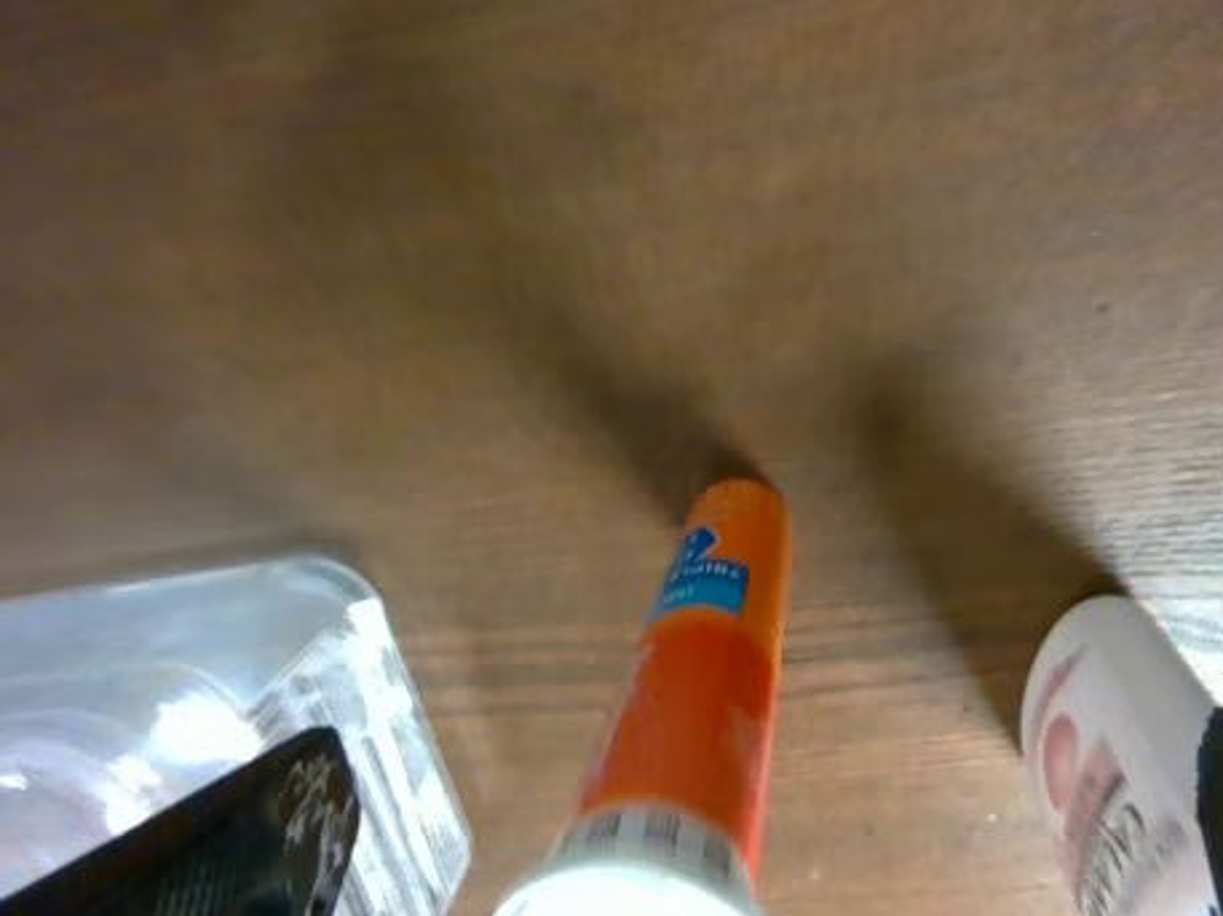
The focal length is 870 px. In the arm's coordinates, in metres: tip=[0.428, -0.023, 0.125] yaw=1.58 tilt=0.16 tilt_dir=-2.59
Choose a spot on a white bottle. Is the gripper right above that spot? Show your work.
White bottle: pixel (1114, 697)
Where the gripper would land: (788, 449)
Error right in the image ≈ 0.073 m
Error up in the image ≈ -0.042 m
Image right, in the arm's axes = (cos(yaw), sin(yaw)) = (cos(1.58), sin(1.58)) = (-0.009, 1.000)
Image up, in the arm's axes = (-sin(yaw), cos(yaw)) = (-1.000, -0.009)
Move = error right · image right + error up · image up = 0.073 · (-0.009, 1.000) + (-0.042) · (-1.000, -0.009) = (0.041, 0.073) m
Target = tip + move = (0.428, -0.023) + (0.041, 0.073) = (0.469, 0.050) m
Length of the move = √(0.041² + 0.073²) = 0.084 m
Lined up (within 0.02 m)? 0.084 ≥ 0.02, so no
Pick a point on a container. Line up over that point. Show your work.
Container: pixel (86, 697)
Where the gripper would land: (788, 449)
Error right in the image ≈ -0.124 m
Error up in the image ≈ -0.027 m
Image right, in the arm's axes = (cos(yaw), sin(yaw)) = (cos(1.58), sin(1.58)) = (-0.009, 1.000)
Image up, in the arm's axes = (-sin(yaw), cos(yaw)) = (-1.000, -0.009)
Move = error right · image right + error up · image up = -0.124 · (-0.009, 1.000) + (-0.027) · (-1.000, -0.009) = (0.028, -0.124) m
Target = tip + move = (0.428, -0.023) + (0.028, -0.124) = (0.456, -0.147) m
Length of the move = √(0.028² + (-0.124)²) = 0.127 m
Lined up already (within 0.02 m)? 0.127 ≥ 0.02, so no
